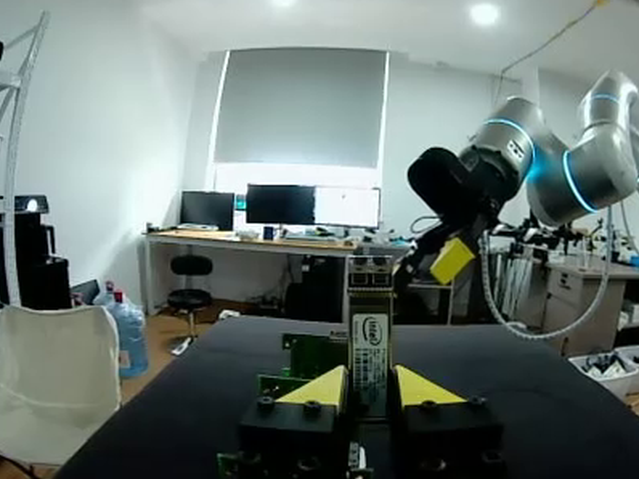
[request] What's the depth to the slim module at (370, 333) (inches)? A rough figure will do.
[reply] 4 inches.
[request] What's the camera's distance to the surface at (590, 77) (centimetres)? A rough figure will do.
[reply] 229 centimetres.
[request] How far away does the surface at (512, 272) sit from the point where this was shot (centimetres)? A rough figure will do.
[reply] 233 centimetres.
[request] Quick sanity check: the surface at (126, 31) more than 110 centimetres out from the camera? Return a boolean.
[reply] True
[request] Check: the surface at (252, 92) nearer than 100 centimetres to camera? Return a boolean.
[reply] False
